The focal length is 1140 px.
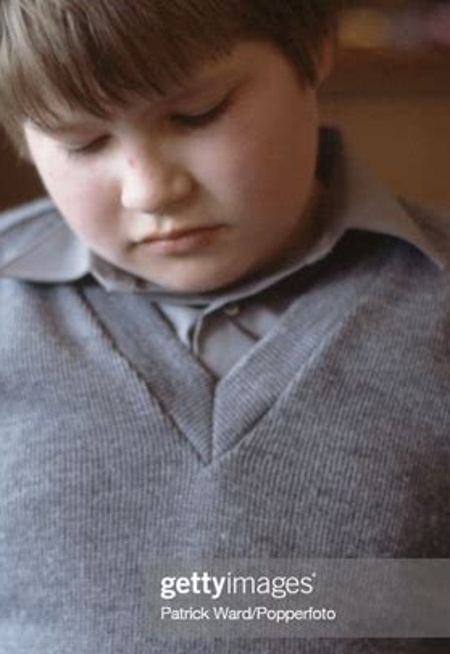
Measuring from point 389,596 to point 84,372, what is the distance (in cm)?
20

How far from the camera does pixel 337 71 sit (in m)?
1.24

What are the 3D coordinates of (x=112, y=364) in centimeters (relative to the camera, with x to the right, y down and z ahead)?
(-6, 2, 61)

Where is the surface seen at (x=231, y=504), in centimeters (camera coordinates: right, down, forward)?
(0, 9, 56)

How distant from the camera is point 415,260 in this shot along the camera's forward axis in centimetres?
65

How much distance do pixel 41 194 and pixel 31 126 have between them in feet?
1.88

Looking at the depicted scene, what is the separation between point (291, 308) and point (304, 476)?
0.10 meters

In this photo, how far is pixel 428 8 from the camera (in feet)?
4.38

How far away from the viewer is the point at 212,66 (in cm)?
56

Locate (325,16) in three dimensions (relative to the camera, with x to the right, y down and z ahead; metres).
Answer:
(0.05, -0.16, 0.62)

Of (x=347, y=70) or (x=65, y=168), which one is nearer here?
(x=65, y=168)

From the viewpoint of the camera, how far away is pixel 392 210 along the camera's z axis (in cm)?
65

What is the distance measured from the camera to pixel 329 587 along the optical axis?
0.56 m

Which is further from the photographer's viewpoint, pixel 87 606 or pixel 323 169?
pixel 323 169

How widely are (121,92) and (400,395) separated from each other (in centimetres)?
21

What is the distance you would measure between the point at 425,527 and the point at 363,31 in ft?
2.67

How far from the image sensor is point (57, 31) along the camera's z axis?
55 cm

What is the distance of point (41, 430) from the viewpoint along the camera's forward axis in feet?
1.95

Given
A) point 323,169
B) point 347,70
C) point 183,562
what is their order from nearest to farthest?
1. point 183,562
2. point 323,169
3. point 347,70

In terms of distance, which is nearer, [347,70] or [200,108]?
[200,108]

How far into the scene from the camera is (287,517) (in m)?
0.56

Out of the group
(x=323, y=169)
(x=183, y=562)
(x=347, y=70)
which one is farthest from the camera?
(x=347, y=70)

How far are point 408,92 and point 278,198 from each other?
73cm
